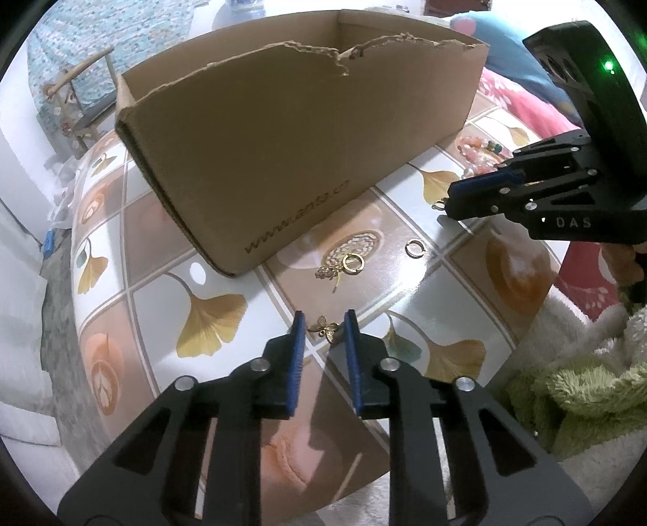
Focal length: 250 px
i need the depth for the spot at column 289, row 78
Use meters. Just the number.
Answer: 0.070
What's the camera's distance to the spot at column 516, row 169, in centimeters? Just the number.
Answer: 13.0
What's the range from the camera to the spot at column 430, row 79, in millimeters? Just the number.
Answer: 119
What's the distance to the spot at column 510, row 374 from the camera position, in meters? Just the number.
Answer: 0.106
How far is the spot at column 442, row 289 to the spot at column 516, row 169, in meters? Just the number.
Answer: 0.107
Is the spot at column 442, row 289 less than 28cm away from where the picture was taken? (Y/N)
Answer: Y
